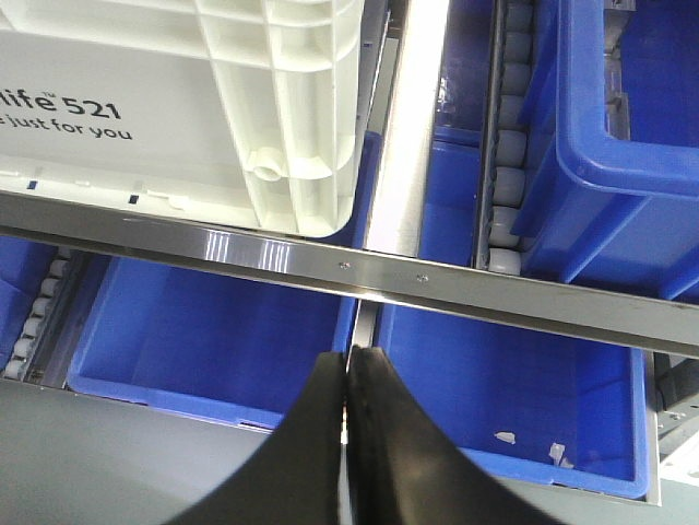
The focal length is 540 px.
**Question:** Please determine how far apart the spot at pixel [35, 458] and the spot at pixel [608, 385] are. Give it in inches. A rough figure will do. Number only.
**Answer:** 39

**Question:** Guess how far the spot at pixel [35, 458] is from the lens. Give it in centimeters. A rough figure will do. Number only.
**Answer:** 101

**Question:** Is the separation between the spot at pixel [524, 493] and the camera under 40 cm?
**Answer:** Nope

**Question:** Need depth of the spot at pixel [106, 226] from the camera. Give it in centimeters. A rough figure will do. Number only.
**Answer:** 38

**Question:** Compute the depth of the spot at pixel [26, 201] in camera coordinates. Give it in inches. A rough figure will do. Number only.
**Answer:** 15

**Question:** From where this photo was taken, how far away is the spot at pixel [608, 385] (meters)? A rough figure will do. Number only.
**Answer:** 0.73

